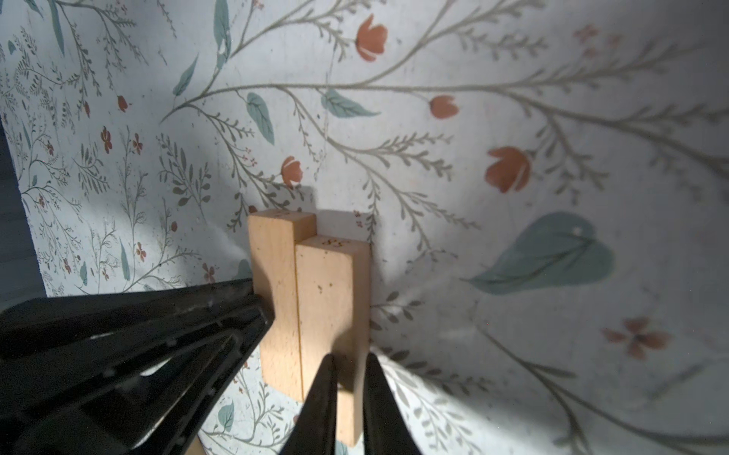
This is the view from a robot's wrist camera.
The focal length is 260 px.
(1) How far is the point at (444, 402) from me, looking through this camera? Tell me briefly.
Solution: Close to 9.2 centimeters.
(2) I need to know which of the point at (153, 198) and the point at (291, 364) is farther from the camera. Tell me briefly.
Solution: That's the point at (153, 198).
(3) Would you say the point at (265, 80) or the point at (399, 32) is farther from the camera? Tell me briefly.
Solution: The point at (265, 80), by depth.
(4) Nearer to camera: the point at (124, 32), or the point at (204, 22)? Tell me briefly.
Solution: Going with the point at (204, 22).
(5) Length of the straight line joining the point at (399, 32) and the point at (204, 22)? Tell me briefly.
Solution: About 9.5 centimeters.
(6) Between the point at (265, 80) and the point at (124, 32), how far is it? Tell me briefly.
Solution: Approximately 11.7 centimeters.
